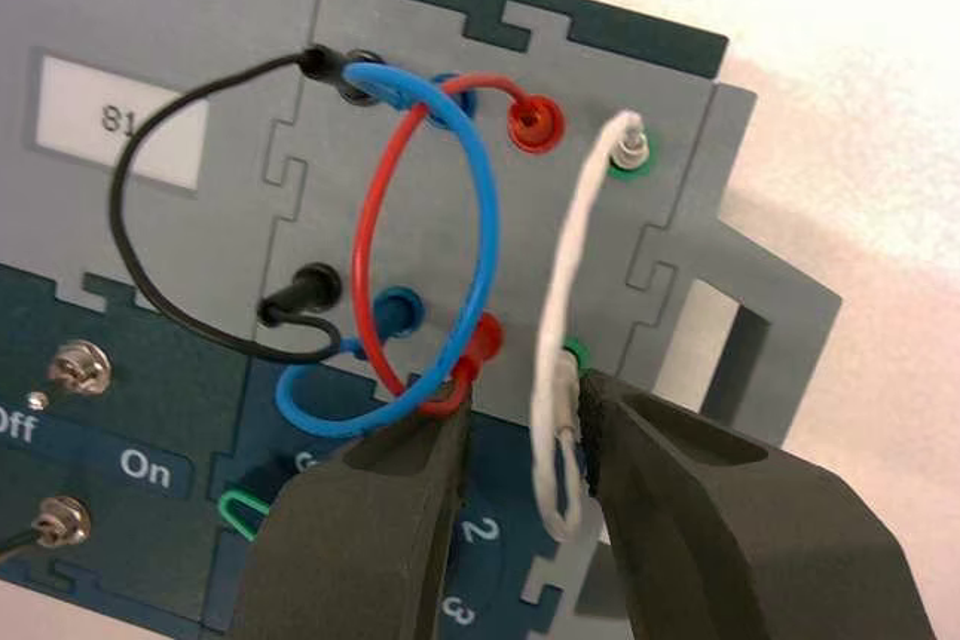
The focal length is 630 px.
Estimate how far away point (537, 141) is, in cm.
15.4
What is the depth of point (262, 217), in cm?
17.4
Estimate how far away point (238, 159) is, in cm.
17.2
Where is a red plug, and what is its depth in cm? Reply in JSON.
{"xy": [535, 119], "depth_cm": 15.3}
